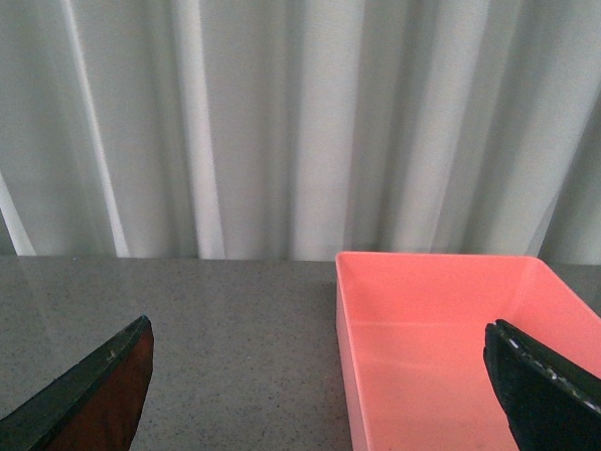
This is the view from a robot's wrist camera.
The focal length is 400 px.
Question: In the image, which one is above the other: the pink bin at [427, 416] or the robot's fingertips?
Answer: the robot's fingertips

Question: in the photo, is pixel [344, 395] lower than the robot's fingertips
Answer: yes

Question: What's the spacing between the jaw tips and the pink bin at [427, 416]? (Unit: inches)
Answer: 14.8

